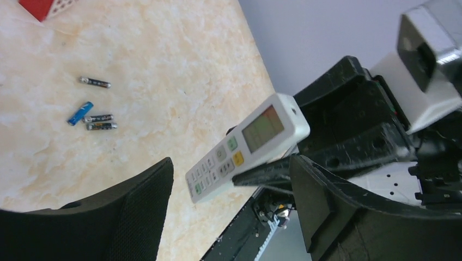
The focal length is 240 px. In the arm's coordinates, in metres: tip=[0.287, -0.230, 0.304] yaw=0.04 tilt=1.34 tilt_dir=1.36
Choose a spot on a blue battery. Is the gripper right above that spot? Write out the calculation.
Blue battery: pixel (87, 106)
Going straight down, the gripper lands at: (88, 192)
Offset right in the picture ≈ -0.030 m
Offset up in the picture ≈ 0.122 m
Picture right, in the arm's axes = (cos(yaw), sin(yaw)) = (cos(0.04), sin(0.04)) = (0.999, 0.040)
Picture up, in the arm's axes = (-sin(yaw), cos(yaw)) = (-0.040, 0.999)
Move = offset right × picture right + offset up × picture up = -0.030 × (0.999, 0.040) + 0.122 × (-0.040, 0.999) = (-0.035, 0.121) m
Target = tip + move = (0.287, -0.230) + (-0.035, 0.121) = (0.252, -0.109) m
Length of the move = √((-0.035)² + 0.121²) = 0.126 m
Lined up (within 0.02 m)? 0.126 ≥ 0.02, so no
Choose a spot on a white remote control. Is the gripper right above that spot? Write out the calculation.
White remote control: pixel (274, 127)
Going straight down, the gripper lands at: (88, 192)
Offset right in the picture ≈ 0.028 m
Offset up in the picture ≈ 0.028 m
Picture right, in the arm's axes = (cos(yaw), sin(yaw)) = (cos(0.04), sin(0.04)) = (0.999, 0.040)
Picture up, in the arm's axes = (-sin(yaw), cos(yaw)) = (-0.040, 0.999)
Move = offset right × picture right + offset up × picture up = 0.028 × (0.999, 0.040) + 0.028 × (-0.040, 0.999) = (0.027, 0.029) m
Target = tip + move = (0.287, -0.230) + (0.027, 0.029) = (0.314, -0.201) m
Length of the move = √(0.027² + 0.029²) = 0.040 m
Lined up (within 0.02 m)? 0.040 ≥ 0.02, so no
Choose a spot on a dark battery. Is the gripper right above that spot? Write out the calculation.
Dark battery: pixel (108, 117)
Going straight down, the gripper lands at: (88, 192)
Offset right in the picture ≈ 0.002 m
Offset up in the picture ≈ 0.116 m
Picture right, in the arm's axes = (cos(yaw), sin(yaw)) = (cos(0.04), sin(0.04)) = (0.999, 0.040)
Picture up, in the arm's axes = (-sin(yaw), cos(yaw)) = (-0.040, 0.999)
Move = offset right × picture right + offset up × picture up = 0.002 × (0.999, 0.040) + 0.116 × (-0.040, 0.999) = (-0.003, 0.116) m
Target = tip + move = (0.287, -0.230) + (-0.003, 0.116) = (0.284, -0.114) m
Length of the move = √((-0.003)² + 0.116²) = 0.116 m
Lined up (within 0.02 m)? 0.116 ≥ 0.02, so no
